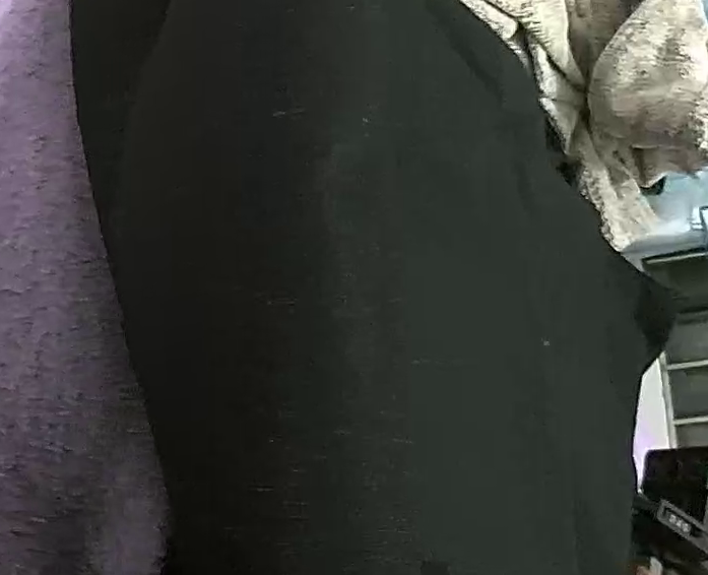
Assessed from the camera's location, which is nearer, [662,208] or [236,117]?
[236,117]

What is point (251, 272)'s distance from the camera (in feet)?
0.27

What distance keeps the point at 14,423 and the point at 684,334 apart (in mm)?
1503

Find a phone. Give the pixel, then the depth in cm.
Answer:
(667, 516), 46.8 cm

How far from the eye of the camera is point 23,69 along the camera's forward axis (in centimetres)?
11.9

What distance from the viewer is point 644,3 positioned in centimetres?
38.5

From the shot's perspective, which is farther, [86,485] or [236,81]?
[86,485]

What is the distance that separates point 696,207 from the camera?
3.855ft

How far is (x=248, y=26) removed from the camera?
0.308 ft

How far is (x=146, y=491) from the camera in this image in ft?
0.42

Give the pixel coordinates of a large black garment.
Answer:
(352, 230)

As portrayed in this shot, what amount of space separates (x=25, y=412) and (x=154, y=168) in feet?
0.17

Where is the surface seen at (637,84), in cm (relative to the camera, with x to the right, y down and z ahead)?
(20.6, -15.1, 40.9)

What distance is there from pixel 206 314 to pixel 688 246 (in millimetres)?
1343

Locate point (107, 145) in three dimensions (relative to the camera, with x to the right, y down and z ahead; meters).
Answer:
(-0.051, -0.031, 0.124)

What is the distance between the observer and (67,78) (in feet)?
0.43

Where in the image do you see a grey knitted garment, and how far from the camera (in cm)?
(619, 41), 39.8 cm

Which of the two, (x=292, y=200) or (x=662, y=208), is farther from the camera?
(x=662, y=208)

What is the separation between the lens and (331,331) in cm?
8.0

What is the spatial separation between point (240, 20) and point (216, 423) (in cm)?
6.3
